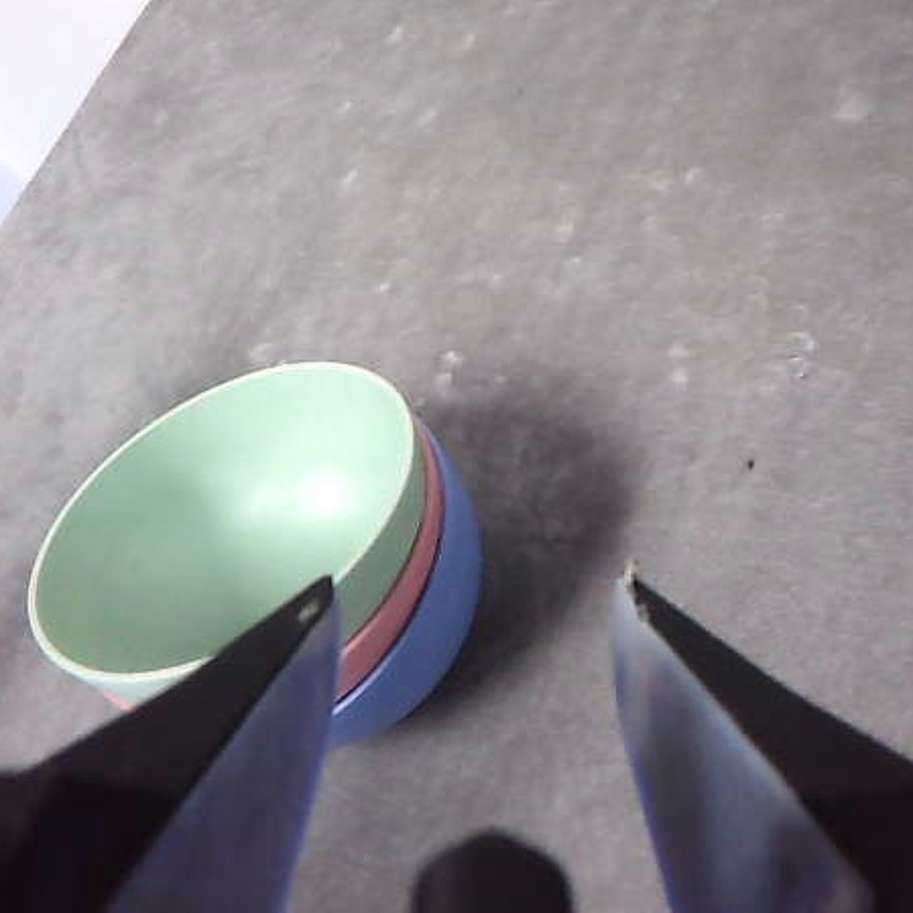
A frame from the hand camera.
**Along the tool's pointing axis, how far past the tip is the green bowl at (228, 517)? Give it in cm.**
24.1 cm

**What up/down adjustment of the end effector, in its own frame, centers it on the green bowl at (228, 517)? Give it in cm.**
down 11.0 cm

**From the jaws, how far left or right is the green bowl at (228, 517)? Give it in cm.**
left 10.7 cm

